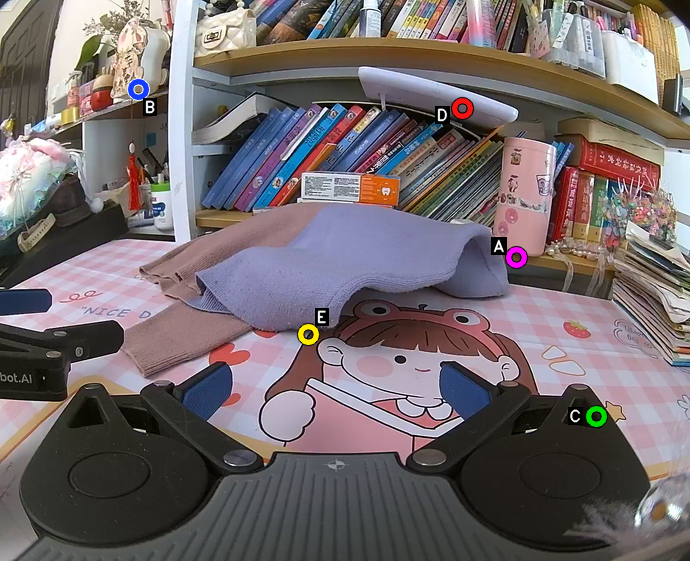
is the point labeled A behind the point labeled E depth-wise Yes
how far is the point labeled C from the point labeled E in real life Estimated: 9.3 in.
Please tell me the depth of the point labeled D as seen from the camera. Close to 13.7 in.
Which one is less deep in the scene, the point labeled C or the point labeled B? The point labeled C is in front.
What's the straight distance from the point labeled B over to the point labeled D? Roughly 22.2 in in a straight line.
